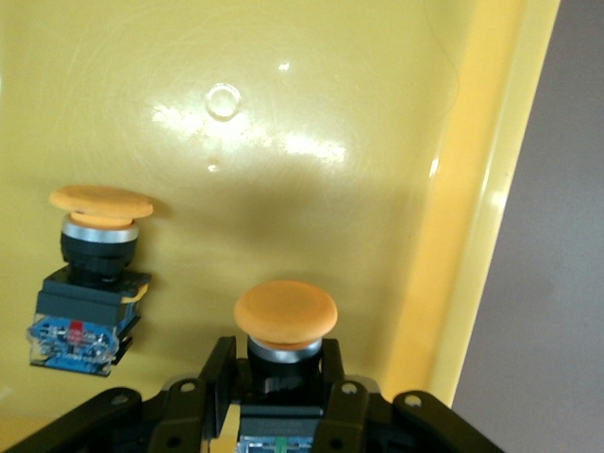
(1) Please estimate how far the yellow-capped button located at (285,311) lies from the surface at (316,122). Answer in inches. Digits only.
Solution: 3.6
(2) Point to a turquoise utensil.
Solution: not in view
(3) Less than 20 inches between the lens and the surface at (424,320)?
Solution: yep
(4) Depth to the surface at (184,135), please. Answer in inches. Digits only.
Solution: 6.7
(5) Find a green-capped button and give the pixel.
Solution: green-capped button not visible
